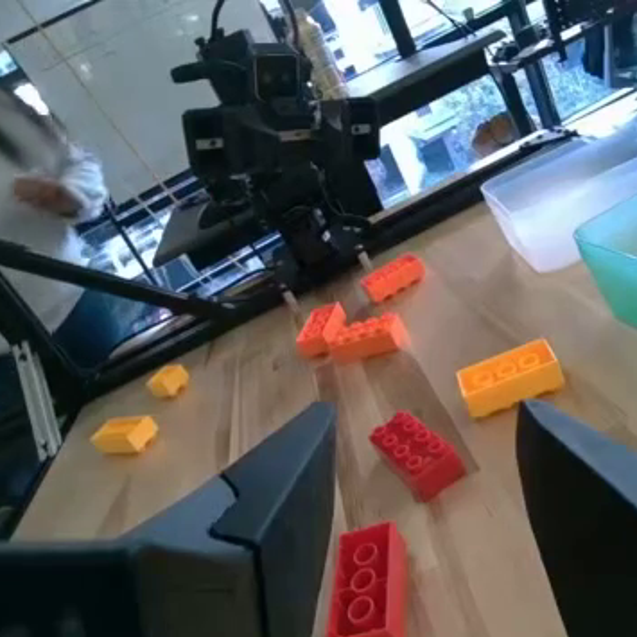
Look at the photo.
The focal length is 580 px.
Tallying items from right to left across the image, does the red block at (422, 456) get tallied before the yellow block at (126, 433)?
yes
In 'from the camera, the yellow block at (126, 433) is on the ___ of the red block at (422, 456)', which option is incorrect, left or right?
right
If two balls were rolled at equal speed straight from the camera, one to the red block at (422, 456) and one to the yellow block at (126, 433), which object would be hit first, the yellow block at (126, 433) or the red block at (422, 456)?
the red block
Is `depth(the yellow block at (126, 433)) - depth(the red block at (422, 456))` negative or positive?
positive
